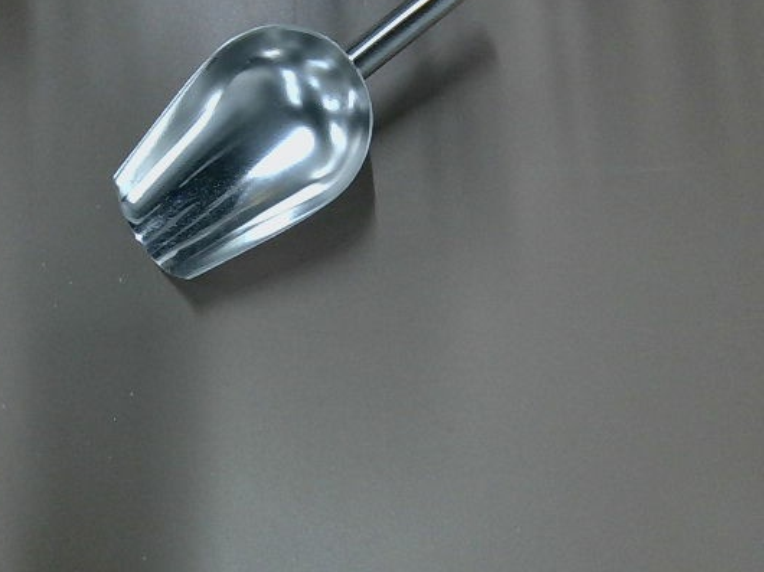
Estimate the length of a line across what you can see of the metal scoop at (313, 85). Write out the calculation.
Physical size ≈ 8.0 cm
Edges: (257, 28), (369, 141)
Size in pixels = √((369 - 257)² + (141 - 28)²) = 159 px
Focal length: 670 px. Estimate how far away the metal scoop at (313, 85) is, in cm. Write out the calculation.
Depth = focal length × physical size / size in pixels = 670 × 8.0 / 159 = 33.7 cm
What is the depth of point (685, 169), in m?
0.364
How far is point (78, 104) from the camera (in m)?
0.375
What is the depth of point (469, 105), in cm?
36.9
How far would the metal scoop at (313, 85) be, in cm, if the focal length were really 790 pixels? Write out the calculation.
Depth = focal length × physical size / size in pixels = 790 × 8.0 / 159 = 39.7 cm
